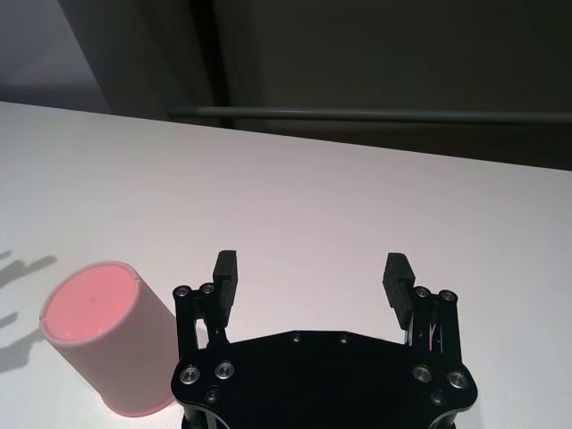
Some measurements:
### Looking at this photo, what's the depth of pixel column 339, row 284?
I'd estimate 0.280m.

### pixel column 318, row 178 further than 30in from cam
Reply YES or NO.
NO.

